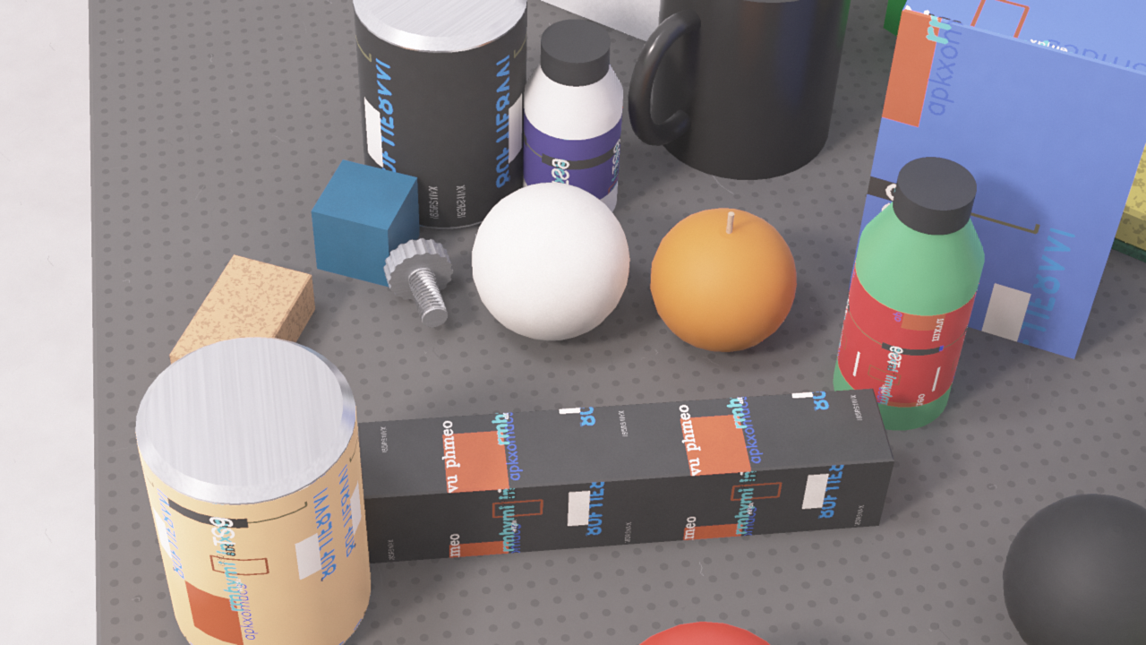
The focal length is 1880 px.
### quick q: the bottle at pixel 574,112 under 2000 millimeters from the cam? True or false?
True.

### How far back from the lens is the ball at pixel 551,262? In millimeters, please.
764

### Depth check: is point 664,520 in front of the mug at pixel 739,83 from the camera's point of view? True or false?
True.

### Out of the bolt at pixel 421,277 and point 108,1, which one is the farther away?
point 108,1

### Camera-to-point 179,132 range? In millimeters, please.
898

